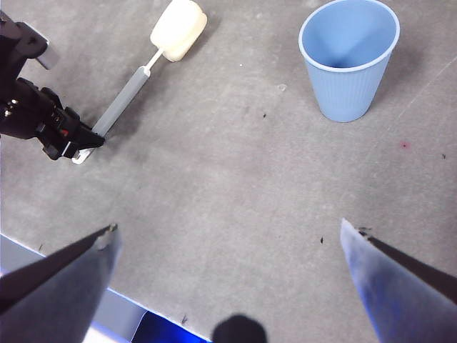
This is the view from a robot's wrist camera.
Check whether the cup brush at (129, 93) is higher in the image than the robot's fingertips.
Yes.

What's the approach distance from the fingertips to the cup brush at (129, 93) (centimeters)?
Approximately 34.8cm.

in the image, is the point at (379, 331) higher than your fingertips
No.

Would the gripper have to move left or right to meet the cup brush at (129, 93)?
Confirmed: left.

